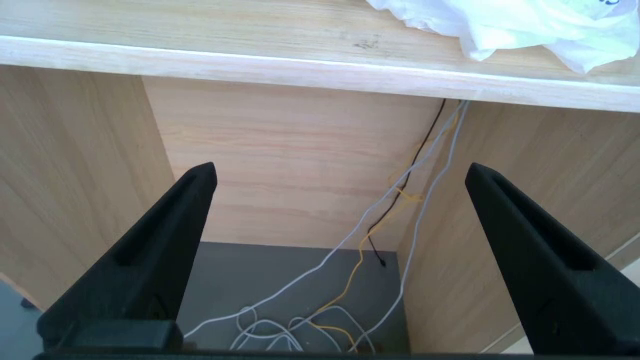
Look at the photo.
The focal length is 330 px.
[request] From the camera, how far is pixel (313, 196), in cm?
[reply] Around 106.4cm.
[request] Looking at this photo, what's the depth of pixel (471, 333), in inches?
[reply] Depth: 28.8in.
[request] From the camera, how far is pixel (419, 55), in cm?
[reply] 23.8cm, roughly.
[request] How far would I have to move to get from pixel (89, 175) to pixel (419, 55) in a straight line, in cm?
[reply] It comes to 64.2cm.
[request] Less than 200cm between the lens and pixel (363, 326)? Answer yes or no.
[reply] yes
